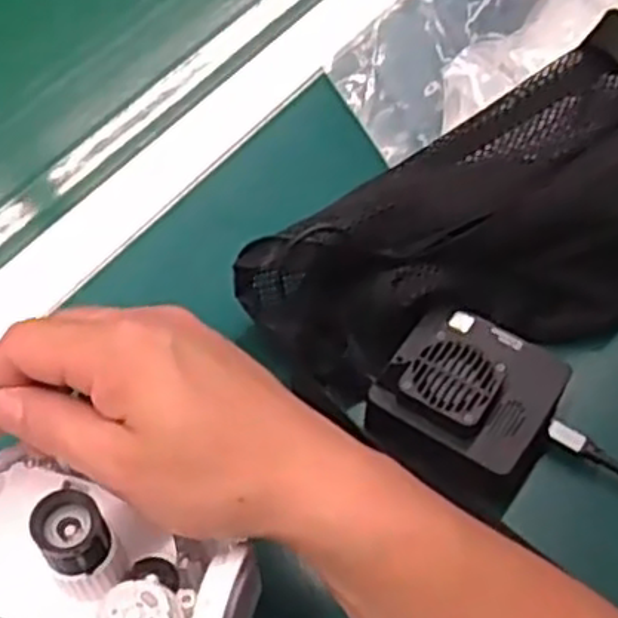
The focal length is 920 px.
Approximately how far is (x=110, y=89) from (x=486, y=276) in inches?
11.06

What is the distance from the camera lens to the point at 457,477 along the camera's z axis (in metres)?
0.44

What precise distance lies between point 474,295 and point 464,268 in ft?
0.05

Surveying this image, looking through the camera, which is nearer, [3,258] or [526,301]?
[526,301]

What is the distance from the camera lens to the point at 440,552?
0.31 m

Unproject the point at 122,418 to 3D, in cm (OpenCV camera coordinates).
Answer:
(-6.3, 3.7, 31.0)

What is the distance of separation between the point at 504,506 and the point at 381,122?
24.9 cm

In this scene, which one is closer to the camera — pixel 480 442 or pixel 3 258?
pixel 480 442

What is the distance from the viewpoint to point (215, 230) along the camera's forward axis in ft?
1.73

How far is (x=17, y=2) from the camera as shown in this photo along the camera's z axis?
64.5 cm

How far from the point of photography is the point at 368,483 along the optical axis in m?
0.31

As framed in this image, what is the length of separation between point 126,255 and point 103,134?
9.4cm

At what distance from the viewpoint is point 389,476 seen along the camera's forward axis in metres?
0.32

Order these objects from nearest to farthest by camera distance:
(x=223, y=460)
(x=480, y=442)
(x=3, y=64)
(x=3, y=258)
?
(x=223, y=460) → (x=480, y=442) → (x=3, y=258) → (x=3, y=64)

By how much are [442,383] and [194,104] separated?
26.5 cm

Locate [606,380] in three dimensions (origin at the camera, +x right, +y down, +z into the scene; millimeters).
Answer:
(161, 38, 490)

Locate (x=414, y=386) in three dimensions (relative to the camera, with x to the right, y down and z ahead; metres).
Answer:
(0.048, 0.035, 0.416)

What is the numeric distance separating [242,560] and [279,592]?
82 mm

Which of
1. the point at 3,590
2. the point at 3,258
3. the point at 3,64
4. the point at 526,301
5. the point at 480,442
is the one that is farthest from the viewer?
the point at 3,64

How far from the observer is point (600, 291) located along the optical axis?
481 millimetres

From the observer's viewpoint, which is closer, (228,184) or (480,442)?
(480,442)

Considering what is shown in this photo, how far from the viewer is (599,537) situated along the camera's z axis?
425mm

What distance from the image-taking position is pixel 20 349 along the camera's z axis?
32.7 centimetres
